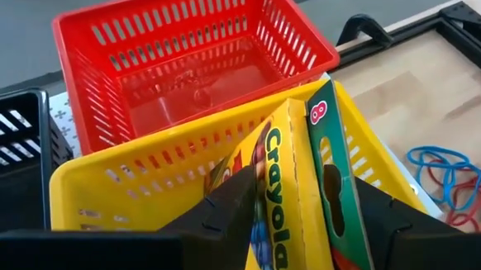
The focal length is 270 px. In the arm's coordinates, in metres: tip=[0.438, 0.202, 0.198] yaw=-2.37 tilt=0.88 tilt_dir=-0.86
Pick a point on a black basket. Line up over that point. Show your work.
Black basket: pixel (28, 139)
Going straight down, the gripper lands at: (291, 174)
Offset right in the image: about -0.164 m
Offset up in the image: about 0.044 m
Image right, in the arm's axes = (cos(yaw), sin(yaw)) = (cos(-2.37), sin(-2.37)) = (-0.717, -0.697)
Image up, in the arm's axes = (-sin(yaw), cos(yaw)) = (0.697, -0.717)
Move = offset right * image right + offset up * image up = -0.164 * (-0.717, -0.697) + 0.044 * (0.697, -0.717) = (0.148, 0.083) m
Target = tip + move = (0.438, 0.202) + (0.148, 0.083) = (0.586, 0.285) m
Length of the move = sqrt(0.148^2 + 0.083^2) = 0.170 m
Lined up to begin with (within 0.02 m)? 0.170 >= 0.02, so no
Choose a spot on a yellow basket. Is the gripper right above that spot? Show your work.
Yellow basket: pixel (124, 188)
Going straight down, the gripper lands at: (291, 174)
Offset right in the image: about -0.089 m
Offset up in the image: about 0.008 m, ignoring height (the point only appears below the landing spot because of the viewpoint)
Image right, in the arm's axes = (cos(yaw), sin(yaw)) = (cos(-2.37), sin(-2.37)) = (-0.717, -0.697)
Image up, in the arm's axes = (-sin(yaw), cos(yaw)) = (0.697, -0.717)
Move = offset right * image right + offset up * image up = -0.089 * (-0.717, -0.697) + 0.008 * (0.697, -0.717) = (0.069, 0.056) m
Target = tip + move = (0.438, 0.202) + (0.069, 0.056) = (0.507, 0.258) m
Length of the move = sqrt(0.069^2 + 0.056^2) = 0.089 m
Lined up (within 0.02 m)? 0.089 >= 0.02, so no
